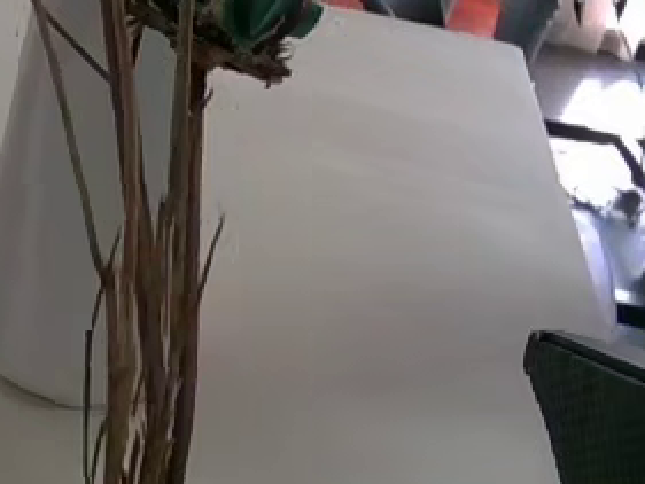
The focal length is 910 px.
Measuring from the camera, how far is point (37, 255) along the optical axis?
25.2cm

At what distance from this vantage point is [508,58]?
30.05 inches

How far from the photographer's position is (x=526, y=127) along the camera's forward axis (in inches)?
24.57

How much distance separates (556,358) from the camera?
105 millimetres

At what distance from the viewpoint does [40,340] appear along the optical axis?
0.857 ft

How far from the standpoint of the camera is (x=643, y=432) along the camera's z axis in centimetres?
8.6
